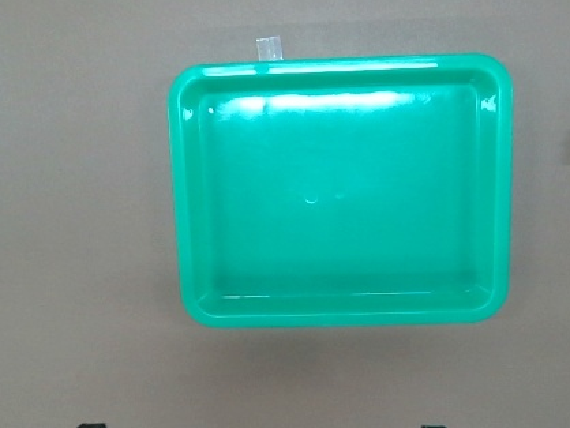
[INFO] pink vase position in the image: not in frame
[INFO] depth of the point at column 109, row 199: 56.6 centimetres
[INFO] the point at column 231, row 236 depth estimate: 56.0 centimetres
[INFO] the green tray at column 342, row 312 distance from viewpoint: 53.6 centimetres
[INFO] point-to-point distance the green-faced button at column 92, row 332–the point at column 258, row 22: no green-faced button visible
